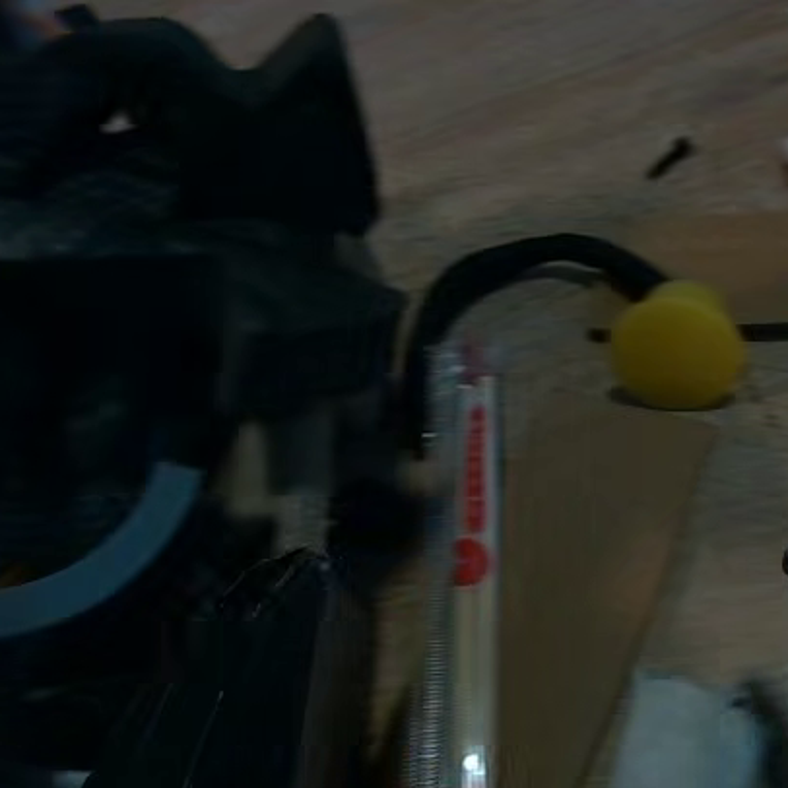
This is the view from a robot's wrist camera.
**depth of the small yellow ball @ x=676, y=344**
7 inches.

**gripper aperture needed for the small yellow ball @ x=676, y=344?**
1 inch.

